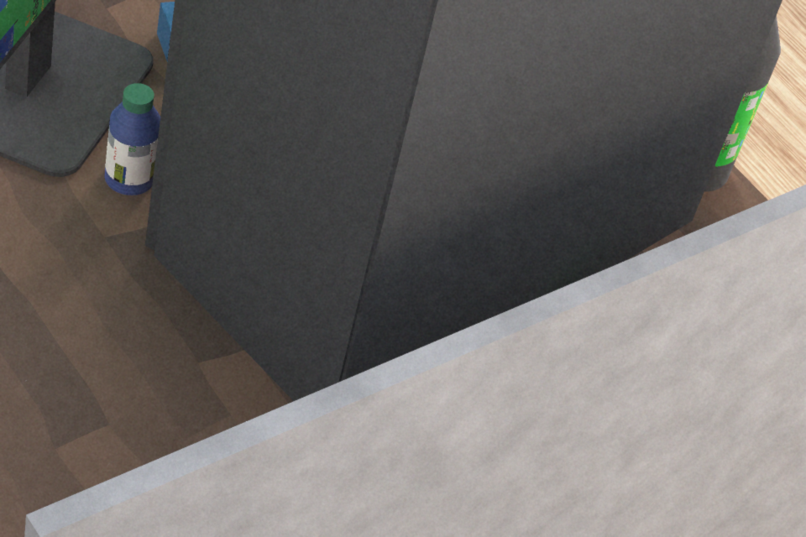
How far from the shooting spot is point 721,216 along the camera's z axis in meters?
2.209

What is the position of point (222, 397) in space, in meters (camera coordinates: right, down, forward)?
(-0.170, 0.121, 1.924)

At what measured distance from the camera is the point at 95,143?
2105mm

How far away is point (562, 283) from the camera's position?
2061mm

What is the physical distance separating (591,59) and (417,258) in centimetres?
23.0

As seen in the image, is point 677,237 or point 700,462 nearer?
point 700,462

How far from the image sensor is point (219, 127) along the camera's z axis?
183.0 cm

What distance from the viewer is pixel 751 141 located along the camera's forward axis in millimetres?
3414

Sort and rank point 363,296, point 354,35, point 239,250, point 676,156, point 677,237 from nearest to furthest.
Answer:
point 354,35 → point 363,296 → point 239,250 → point 676,156 → point 677,237

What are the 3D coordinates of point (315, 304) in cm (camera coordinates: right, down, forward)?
(-7.9, 3.2, 183.2)

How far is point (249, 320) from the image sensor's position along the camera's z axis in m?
1.936

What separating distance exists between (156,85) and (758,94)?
638 millimetres

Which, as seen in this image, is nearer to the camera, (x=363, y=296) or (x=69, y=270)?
(x=363, y=296)

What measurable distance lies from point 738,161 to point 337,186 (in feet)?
5.782

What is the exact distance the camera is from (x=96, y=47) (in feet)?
7.214

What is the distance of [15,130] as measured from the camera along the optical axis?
6.873 feet

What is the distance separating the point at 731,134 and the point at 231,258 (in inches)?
23.01

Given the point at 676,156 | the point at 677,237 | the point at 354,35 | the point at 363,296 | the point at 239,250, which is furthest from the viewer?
the point at 677,237

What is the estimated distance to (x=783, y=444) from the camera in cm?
205.9

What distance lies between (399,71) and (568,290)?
0.708 ft

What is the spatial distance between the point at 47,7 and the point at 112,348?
0.367 metres

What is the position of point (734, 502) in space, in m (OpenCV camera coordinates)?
(0.340, 0.240, 2.097)

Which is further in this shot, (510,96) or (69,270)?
(69,270)
